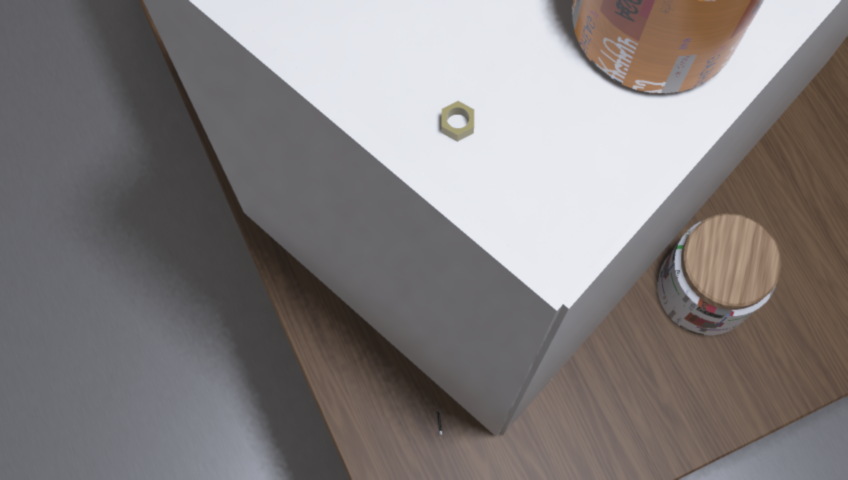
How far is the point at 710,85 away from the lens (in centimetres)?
53.5

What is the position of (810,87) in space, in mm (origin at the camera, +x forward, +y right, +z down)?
(1015, 366, -145)

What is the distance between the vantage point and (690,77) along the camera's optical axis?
0.514 meters

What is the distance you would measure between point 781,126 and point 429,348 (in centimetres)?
42.2

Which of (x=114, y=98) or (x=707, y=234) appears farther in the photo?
(x=114, y=98)

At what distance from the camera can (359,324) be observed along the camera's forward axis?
94.3cm

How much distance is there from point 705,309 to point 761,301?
4.6 cm

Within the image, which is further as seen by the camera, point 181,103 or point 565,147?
point 181,103

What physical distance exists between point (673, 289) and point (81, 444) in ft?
3.164

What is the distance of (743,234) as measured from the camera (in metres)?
0.869

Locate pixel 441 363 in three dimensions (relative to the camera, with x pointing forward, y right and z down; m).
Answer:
(0.832, 0.014, 0.096)

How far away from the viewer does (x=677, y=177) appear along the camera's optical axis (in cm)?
52.0

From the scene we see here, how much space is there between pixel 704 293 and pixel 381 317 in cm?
26.0

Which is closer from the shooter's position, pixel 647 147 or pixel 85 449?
pixel 647 147

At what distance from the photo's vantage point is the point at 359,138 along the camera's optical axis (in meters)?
0.526

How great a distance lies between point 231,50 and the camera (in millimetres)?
565

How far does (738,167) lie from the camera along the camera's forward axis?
98.9 centimetres

